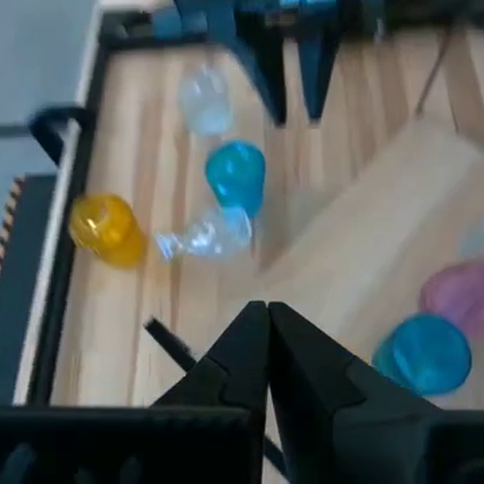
### Could you tell me the width of the yellow vase at x=104, y=229? Answer in cm. Return JSON.
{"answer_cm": 6.7}

### camera to the yellow vase at x=104, y=229 distance pls
Answer in cm. Return JSON.
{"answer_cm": 47.1}

### Give me the depth of the ribbed pink vase at x=465, y=293. Answer in cm. Return JSON.
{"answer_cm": 37.2}

### In the real world, how long is the yellow vase at x=104, y=229? Answer in cm. Return JSON.
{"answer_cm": 9.8}

### Please estimate how far the yellow vase at x=104, y=229 lies from the ribbed pink vase at x=465, y=293. Answer in cm. Return JSON.
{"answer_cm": 35.8}

